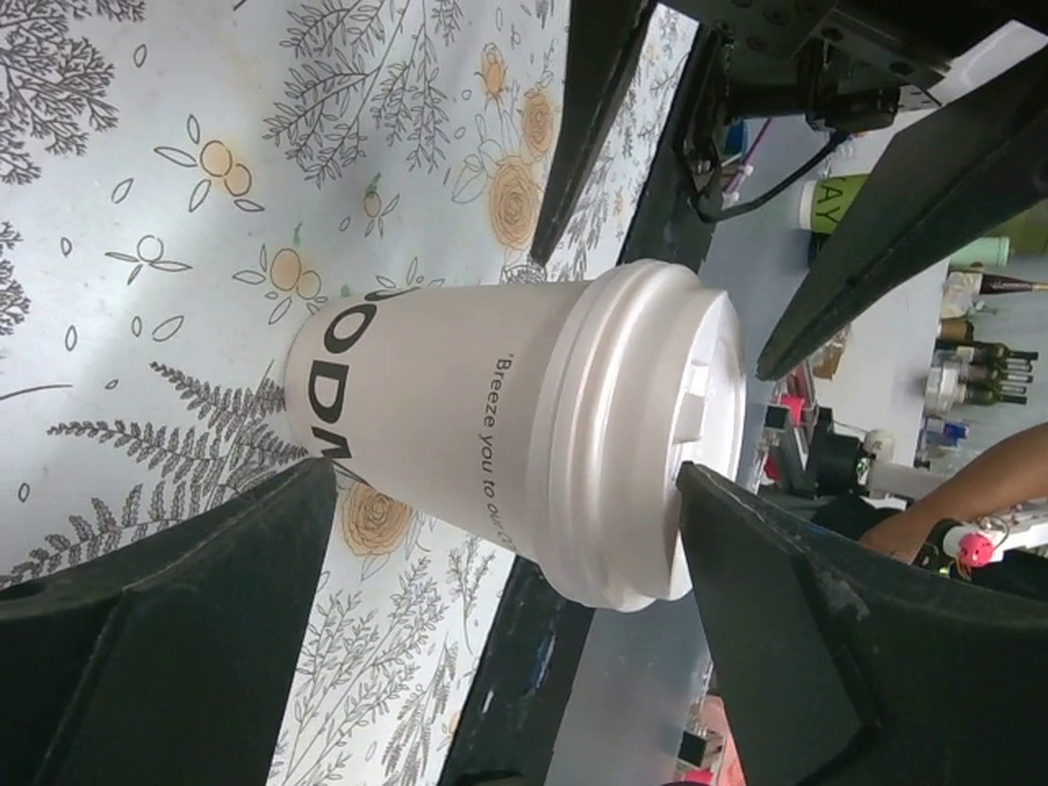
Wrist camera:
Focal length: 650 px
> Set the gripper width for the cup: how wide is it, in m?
0.072 meters.
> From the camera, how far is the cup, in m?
0.158 meters.
